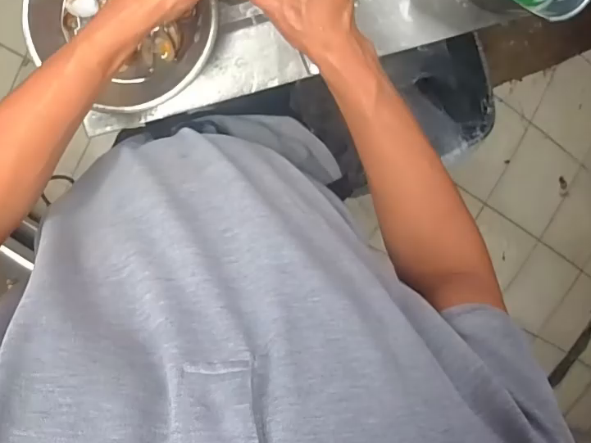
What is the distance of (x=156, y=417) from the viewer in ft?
0.687

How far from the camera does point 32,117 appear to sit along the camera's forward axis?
1.062 ft

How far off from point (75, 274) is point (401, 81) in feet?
2.981

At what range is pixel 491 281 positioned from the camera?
0.416 metres

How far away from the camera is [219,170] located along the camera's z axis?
0.390m

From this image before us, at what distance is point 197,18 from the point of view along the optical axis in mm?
515

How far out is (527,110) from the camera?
1.515 metres

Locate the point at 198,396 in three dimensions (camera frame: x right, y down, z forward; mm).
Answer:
(-40, 82, 220)

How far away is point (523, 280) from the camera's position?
68.95 inches

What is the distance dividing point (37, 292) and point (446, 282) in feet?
1.016

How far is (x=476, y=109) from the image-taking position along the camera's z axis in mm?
1027

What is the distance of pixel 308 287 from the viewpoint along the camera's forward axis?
0.291 meters

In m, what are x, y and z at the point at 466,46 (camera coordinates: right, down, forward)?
(0.366, -0.332, 0.949)

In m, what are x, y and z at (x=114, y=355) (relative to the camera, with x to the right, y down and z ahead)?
(-0.086, 0.069, 0.235)

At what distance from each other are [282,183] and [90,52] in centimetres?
18.2
